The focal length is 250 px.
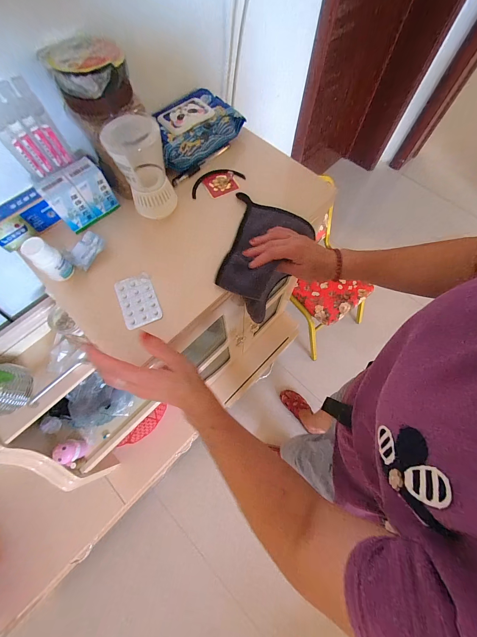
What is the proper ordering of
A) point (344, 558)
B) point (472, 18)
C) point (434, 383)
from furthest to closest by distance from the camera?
point (472, 18) → point (344, 558) → point (434, 383)

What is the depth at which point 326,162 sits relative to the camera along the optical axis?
166.3cm

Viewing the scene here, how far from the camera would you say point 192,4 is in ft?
1.71

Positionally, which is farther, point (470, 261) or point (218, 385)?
point (218, 385)

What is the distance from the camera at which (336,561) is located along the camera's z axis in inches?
8.87

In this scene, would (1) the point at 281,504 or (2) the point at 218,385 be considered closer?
(1) the point at 281,504

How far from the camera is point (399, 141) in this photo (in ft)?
4.87

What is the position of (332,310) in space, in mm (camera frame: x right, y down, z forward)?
(378, -33, 1019)

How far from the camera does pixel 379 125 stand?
1361 millimetres

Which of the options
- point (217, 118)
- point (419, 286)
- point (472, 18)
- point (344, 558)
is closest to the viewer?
point (344, 558)

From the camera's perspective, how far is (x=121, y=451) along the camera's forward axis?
805 mm

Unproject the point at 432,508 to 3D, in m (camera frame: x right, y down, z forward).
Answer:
(0.125, 0.122, 0.163)

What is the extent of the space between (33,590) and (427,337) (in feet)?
3.85

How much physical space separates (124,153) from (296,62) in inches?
24.60

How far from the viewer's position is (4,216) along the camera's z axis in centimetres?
38.3

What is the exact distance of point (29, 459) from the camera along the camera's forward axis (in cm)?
54.1

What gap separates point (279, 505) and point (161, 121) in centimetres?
60.7

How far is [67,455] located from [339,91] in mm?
1557

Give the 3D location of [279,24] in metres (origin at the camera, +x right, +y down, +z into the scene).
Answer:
(0.091, -0.645, 0.555)

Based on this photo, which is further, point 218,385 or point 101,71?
point 218,385

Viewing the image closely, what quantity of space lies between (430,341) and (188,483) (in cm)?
125.4

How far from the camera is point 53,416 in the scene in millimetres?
609

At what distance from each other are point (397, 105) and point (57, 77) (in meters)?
1.58
